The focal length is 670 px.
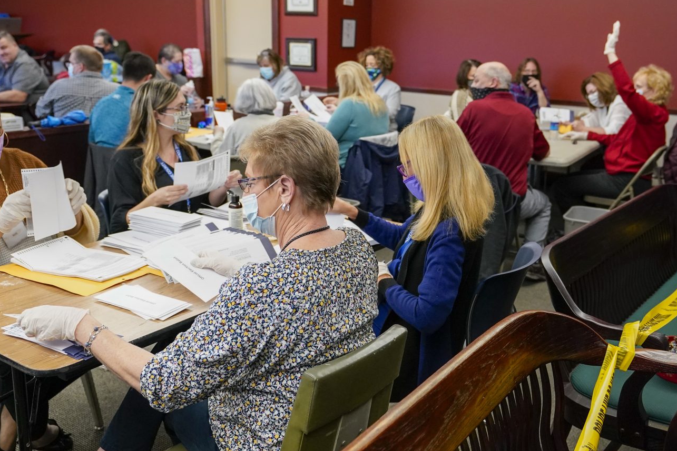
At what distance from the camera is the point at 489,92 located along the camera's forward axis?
13.3ft

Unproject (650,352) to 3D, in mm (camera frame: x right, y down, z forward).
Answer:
(719, 293, 1502)

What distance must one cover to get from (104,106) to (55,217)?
221 centimetres

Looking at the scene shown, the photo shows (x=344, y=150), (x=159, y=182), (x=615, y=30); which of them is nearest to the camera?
(x=159, y=182)

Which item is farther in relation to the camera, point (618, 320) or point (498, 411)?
point (618, 320)

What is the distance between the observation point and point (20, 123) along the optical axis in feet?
14.8

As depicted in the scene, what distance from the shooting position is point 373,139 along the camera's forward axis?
406 centimetres

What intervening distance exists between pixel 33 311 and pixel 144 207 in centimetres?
115

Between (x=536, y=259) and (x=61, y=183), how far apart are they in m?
1.51

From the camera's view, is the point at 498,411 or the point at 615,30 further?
the point at 615,30

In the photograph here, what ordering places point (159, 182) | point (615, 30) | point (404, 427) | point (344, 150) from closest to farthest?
point (404, 427) → point (159, 182) → point (615, 30) → point (344, 150)

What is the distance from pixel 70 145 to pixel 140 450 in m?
3.27

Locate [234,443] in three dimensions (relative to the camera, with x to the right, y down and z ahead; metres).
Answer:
(-0.23, 0.48, 1.51)

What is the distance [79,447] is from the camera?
2489 mm

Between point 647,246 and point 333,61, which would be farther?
point 333,61

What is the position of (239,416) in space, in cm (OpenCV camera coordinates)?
(-22, 42, 150)

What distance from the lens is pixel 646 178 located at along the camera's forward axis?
4.53 metres

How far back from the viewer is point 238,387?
1471 mm

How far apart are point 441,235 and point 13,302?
4.00 feet

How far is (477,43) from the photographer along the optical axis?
7160 mm

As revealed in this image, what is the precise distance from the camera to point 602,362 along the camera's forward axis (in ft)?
4.93

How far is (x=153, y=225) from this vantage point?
2.47 m

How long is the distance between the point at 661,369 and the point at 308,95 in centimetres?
601
